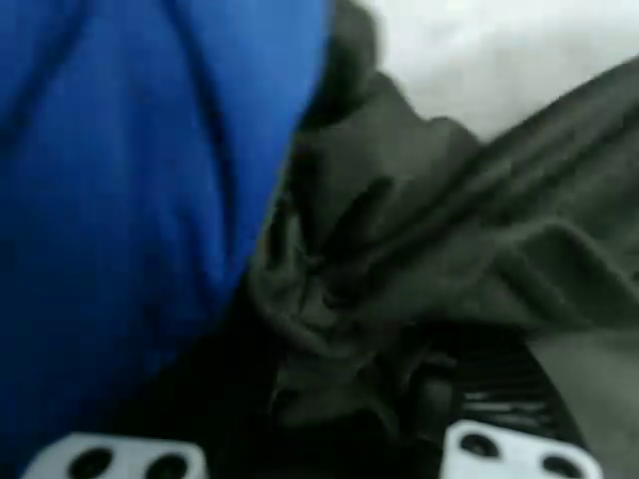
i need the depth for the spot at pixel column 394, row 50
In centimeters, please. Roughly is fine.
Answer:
The camera sees the spot at pixel column 394, row 50 at a depth of 12cm.
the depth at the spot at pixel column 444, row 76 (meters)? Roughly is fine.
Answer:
Looking through the camera, the spot at pixel column 444, row 76 is about 0.12m away.
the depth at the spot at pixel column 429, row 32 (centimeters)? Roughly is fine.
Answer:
Measured from the camera, the spot at pixel column 429, row 32 is 12cm away.
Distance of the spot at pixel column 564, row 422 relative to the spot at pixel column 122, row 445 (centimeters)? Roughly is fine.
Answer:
The 3D distance between the spot at pixel column 122, row 445 and the spot at pixel column 564, row 422 comes to 8cm.
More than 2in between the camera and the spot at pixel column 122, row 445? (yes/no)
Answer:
yes
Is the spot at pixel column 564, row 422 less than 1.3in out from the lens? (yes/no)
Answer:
no
